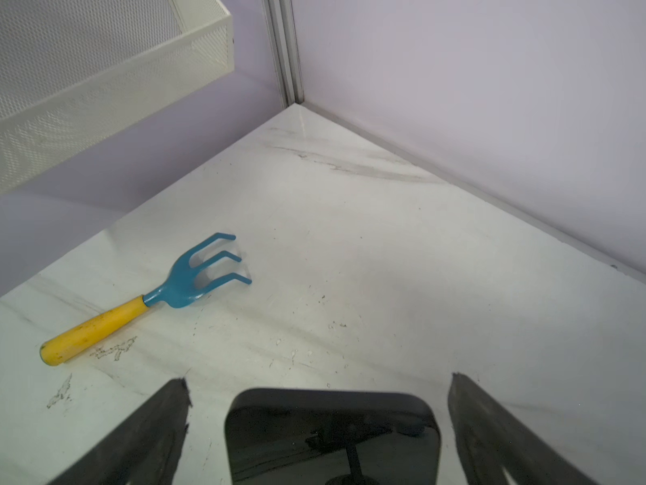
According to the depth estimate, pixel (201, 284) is 12.1 inches from the camera.
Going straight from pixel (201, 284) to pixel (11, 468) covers 8.1 inches.
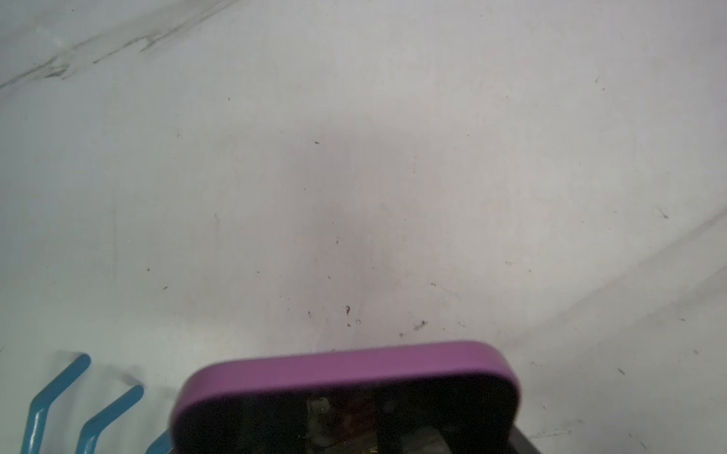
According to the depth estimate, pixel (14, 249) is 6.9 inches from the camera.
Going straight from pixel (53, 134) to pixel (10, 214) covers 1.9 inches.
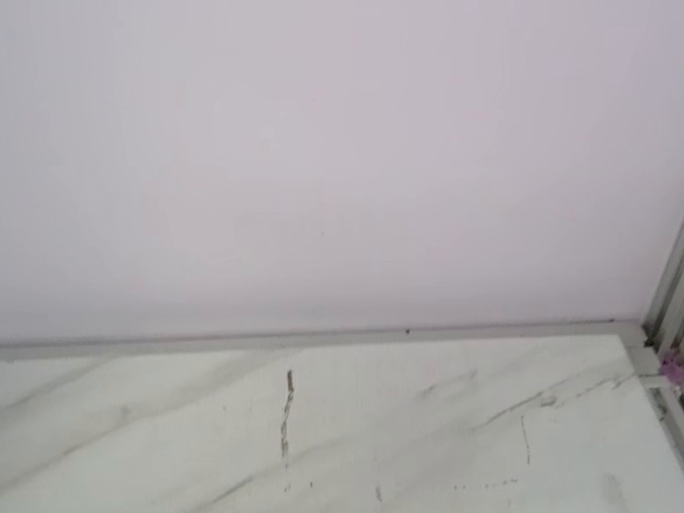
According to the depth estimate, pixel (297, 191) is 17.1 inches from the camera.
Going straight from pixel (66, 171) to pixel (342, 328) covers 9.4 inches.
